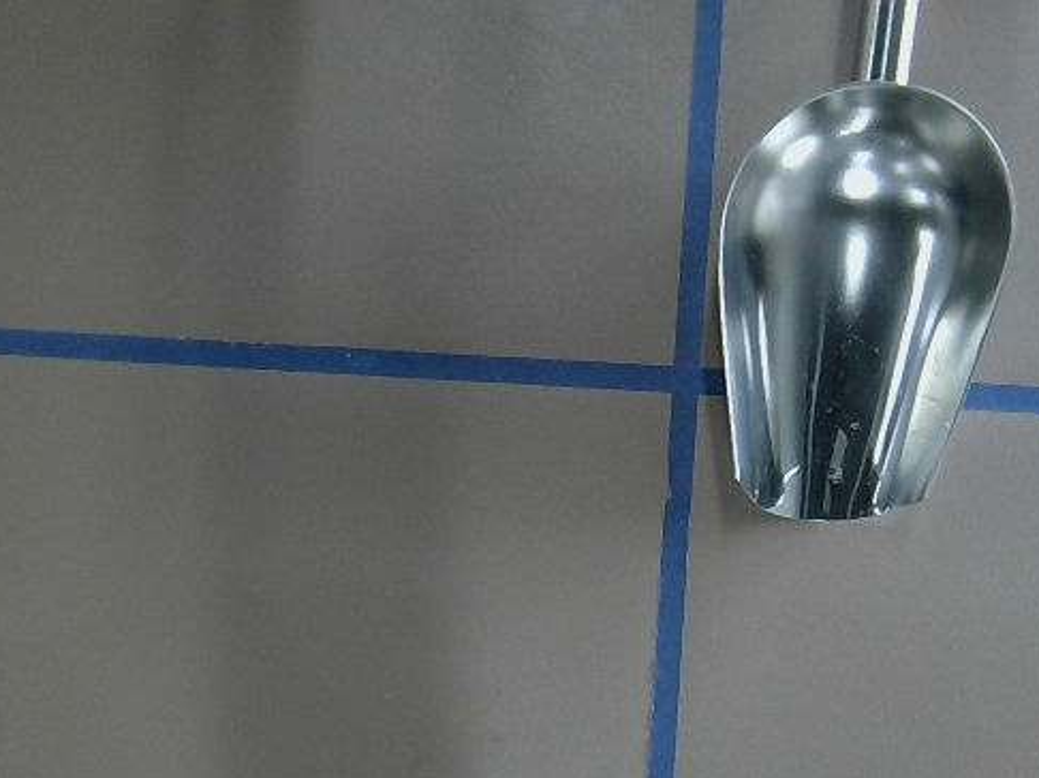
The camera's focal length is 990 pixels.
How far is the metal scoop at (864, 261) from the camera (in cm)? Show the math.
True size ≈ 9.4 cm
Endpoints: (720, 233), (999, 288)
Size in the image = sqrt((999 - 720)^2 + (288 - 233)^2) = 284 px
Distance from the camera = focal length * true size / size in the image = 990 * 9.4 / 284 = 32.8 cm
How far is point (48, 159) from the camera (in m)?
0.367
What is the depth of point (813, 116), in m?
0.322
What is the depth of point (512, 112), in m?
0.366
